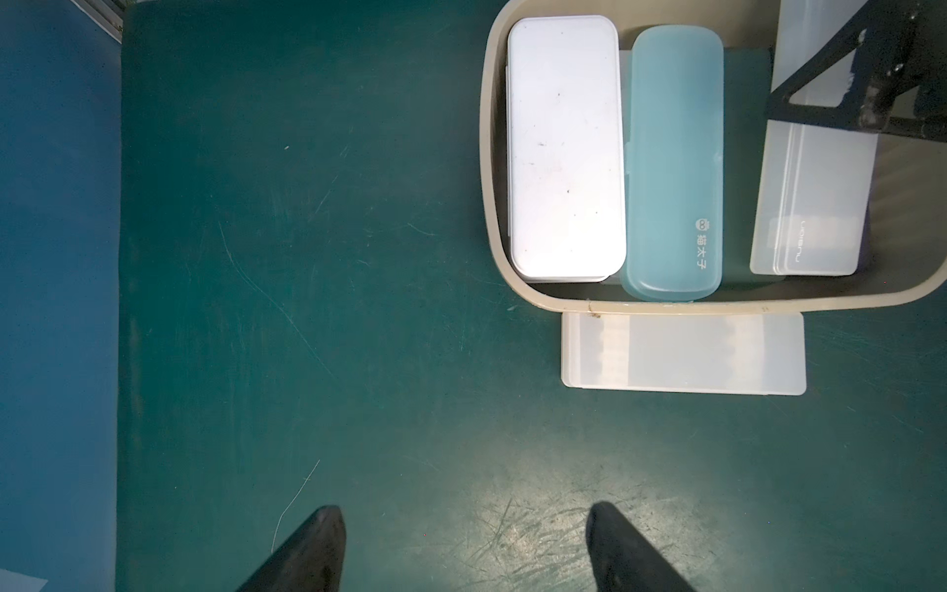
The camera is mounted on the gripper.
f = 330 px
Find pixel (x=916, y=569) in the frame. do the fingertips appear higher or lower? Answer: higher
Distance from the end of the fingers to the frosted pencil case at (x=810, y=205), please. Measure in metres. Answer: 0.331
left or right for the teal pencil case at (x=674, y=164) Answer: right
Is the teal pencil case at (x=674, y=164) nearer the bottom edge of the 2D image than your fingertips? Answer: no
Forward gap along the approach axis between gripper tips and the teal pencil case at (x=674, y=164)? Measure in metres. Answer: 0.224
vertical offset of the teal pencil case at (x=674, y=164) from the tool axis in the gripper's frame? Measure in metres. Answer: 0.064 up
